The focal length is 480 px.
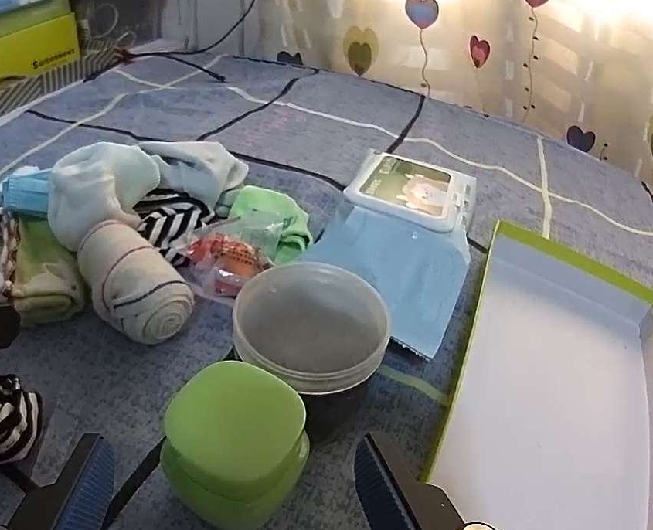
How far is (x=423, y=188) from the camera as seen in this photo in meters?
0.286

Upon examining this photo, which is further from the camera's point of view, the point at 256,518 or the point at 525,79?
the point at 525,79

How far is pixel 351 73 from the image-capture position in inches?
26.59

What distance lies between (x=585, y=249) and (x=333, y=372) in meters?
0.321

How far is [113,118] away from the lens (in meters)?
0.485

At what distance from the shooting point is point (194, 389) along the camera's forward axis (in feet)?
0.553

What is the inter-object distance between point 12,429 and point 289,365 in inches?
5.09

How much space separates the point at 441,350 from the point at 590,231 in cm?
25.9

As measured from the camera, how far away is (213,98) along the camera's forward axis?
0.546m

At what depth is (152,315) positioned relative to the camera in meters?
0.231

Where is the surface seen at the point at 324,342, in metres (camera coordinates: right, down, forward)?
(-0.001, 0.032, 0.199)

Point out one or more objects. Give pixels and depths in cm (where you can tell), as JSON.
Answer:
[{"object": "green lidded container", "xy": [234, 443], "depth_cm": 15.4}, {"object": "clear lid", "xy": [308, 326]}]

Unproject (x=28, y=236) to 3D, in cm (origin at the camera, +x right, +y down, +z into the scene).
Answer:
(-19.1, -2.3, 26.6)

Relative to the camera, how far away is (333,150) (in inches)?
18.12

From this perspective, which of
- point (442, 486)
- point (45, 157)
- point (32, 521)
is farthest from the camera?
point (45, 157)

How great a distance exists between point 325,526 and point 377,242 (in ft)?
0.465

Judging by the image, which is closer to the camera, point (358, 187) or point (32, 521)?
point (32, 521)

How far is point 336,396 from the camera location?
0.193 metres
